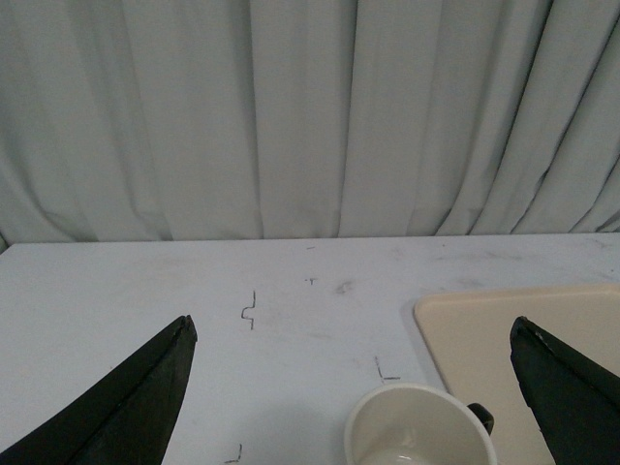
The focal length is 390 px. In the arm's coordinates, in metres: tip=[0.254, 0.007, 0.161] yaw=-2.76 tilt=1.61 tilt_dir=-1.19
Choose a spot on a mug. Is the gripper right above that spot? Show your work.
Mug: at (412, 423)
Where the gripper would land: below the image
Error right in the image ≈ 0.076 m
Error up in the image ≈ 0.118 m
Image right, in the arm's axes = (cos(yaw), sin(yaw)) = (cos(-2.76), sin(-2.76)) = (-0.928, -0.372)
Image up, in the arm's axes = (-sin(yaw), cos(yaw)) = (0.372, -0.928)
Move = error right · image right + error up · image up = 0.076 · (-0.928, -0.372) + 0.118 · (0.372, -0.928) = (-0.027, -0.138) m
Target = tip + move = (0.254, 0.007) + (-0.027, -0.138) = (0.227, -0.131) m
Distance to move = √((-0.027)² + (-0.138)²) = 0.141 m
Lined up (within 0.02 m)? 0.141 ≥ 0.02, so no
